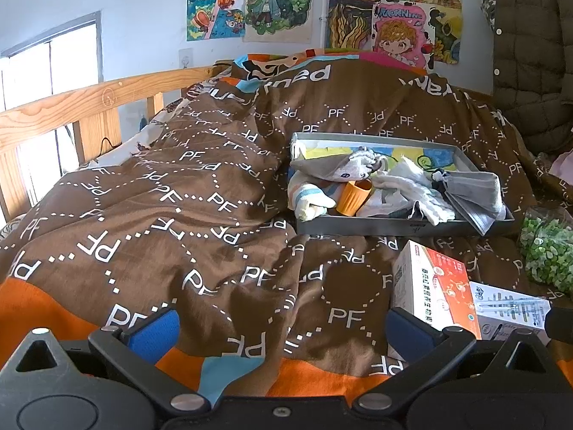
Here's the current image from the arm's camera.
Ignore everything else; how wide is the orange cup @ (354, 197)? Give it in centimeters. Approximately 3.5 centimeters
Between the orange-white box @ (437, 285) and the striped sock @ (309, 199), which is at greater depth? The striped sock
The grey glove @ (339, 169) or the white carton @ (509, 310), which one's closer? The white carton
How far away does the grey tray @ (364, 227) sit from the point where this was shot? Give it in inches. Approximately 16.3 inches
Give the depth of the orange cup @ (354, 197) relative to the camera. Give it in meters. Approximately 0.395 meters
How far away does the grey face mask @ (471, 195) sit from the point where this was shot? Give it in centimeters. Approximately 38.4 centimeters
